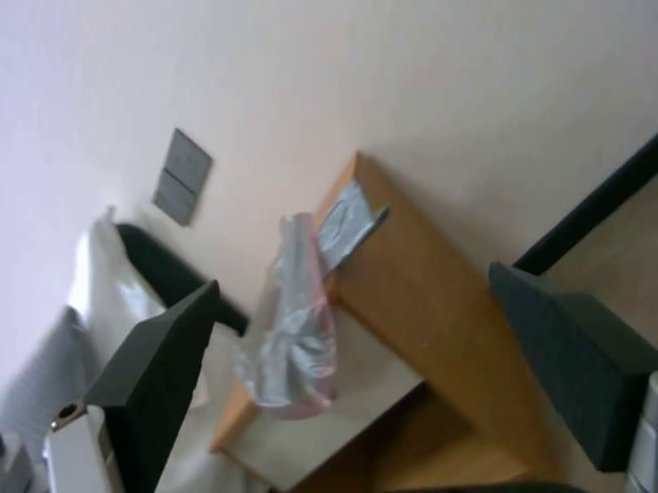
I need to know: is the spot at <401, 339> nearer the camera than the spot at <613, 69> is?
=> yes
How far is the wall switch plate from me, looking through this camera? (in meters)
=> 0.755 meters
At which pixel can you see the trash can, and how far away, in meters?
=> not in the image
